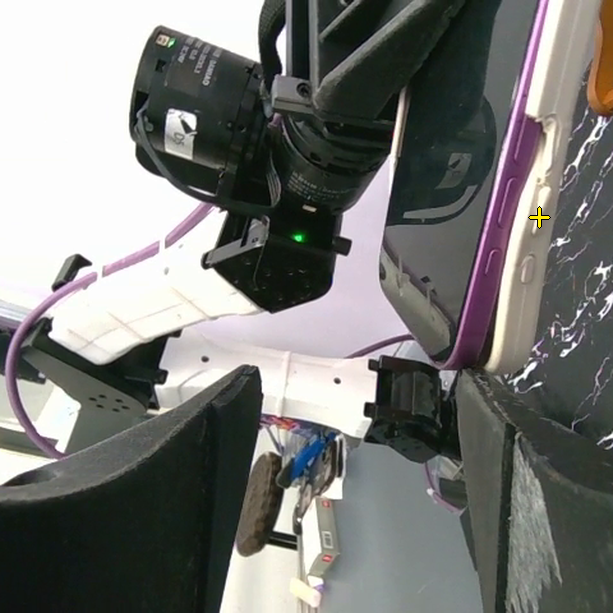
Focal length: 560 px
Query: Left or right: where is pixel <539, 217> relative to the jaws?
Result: Right
